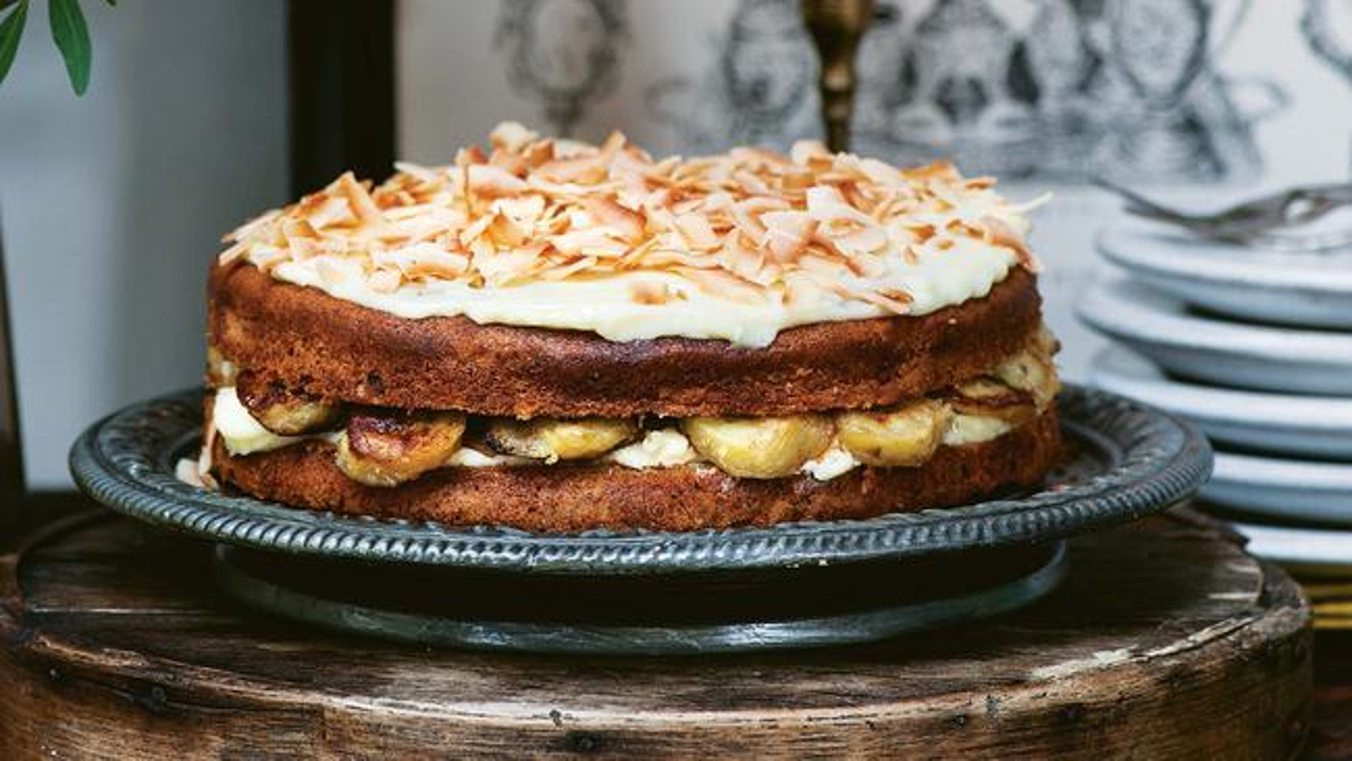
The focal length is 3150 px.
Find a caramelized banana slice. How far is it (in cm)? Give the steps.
Location: (560, 437)
Edges: (485, 439), (637, 433)
Size in the image = √((637 - 485)² + (439 - 433)²) = 152 px
True size ≈ 3.9 cm
Depth = focal length × true size / size in the image = 3150 × 3.9 / 152 = 80.8 cm
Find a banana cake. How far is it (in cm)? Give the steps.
Location: (631, 342)
Edges: (213, 348), (1049, 335)
Size in the image = √((1049 - 213)² + (348 - 335)²) = 836 px
True size ≈ 22.1 cm
Depth = focal length × true size / size in the image = 3150 × 22.1 / 836 = 83.3 cm
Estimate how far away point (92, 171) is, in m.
1.142
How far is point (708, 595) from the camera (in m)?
0.820
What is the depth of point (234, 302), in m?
0.871
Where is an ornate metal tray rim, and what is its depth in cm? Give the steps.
Location: (1053, 510)
Edges: (88, 493), (1203, 477)
Size in the image = √((1203 - 88)² + (493 - 477)²) = 1115 px
True size ≈ 28.6 cm
Depth = focal length × true size / size in the image = 3150 × 28.6 / 1115 = 80.8 cm
